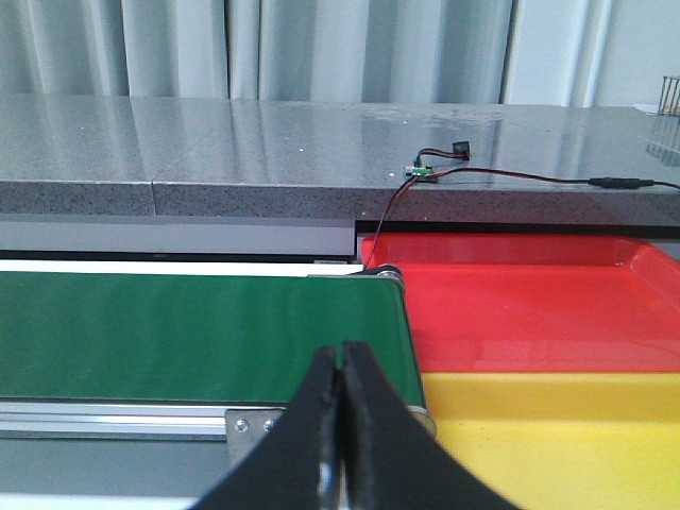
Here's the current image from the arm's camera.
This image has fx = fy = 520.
Tell me whether the yellow tray near (553, 447) is left or right of the end effector. Format: JSON -> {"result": "right"}
Forward gap along the approach axis between gripper tips and the yellow tray near (553, 447) (inches)? Format: JSON -> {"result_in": 7.1}
